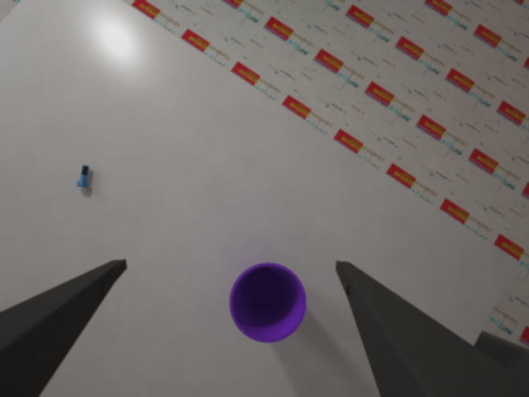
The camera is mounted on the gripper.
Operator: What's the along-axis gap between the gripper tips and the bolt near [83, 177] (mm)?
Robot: The bolt near [83, 177]: 269 mm.
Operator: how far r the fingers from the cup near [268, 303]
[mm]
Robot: Estimated at 282 mm.
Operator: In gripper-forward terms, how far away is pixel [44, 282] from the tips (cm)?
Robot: Around 21.8 cm to go.
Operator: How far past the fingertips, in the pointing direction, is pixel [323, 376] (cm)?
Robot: Close to 18.3 cm.
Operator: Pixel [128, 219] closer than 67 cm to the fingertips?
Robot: Yep.
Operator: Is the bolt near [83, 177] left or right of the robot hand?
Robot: My answer: left.
